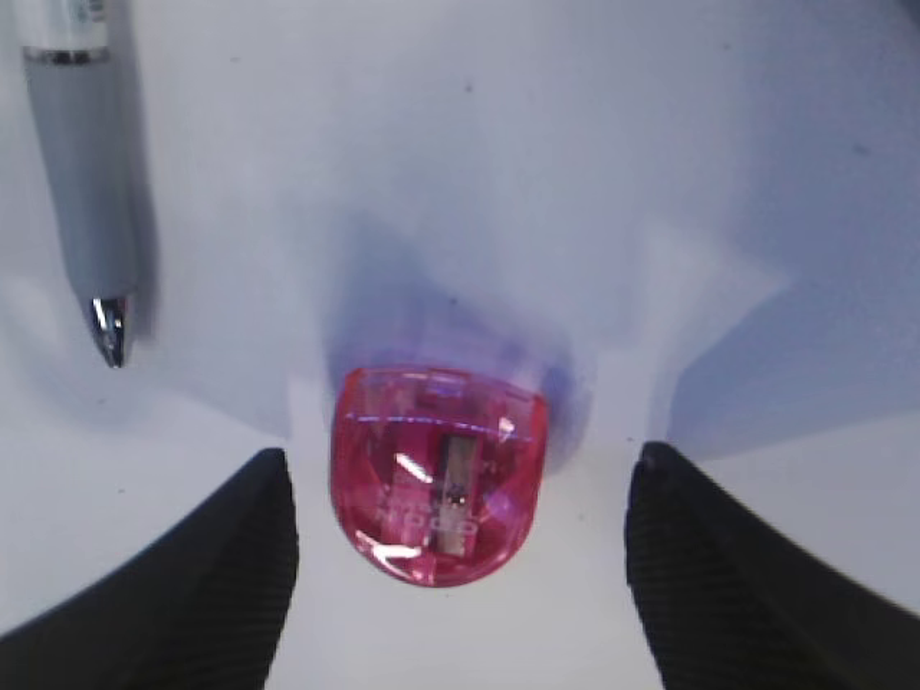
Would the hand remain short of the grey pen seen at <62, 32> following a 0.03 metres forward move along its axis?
No.
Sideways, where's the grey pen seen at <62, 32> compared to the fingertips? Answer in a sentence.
The lateral move that lines the hand up with the grey pen seen at <62, 32> is 2 inches to the left.
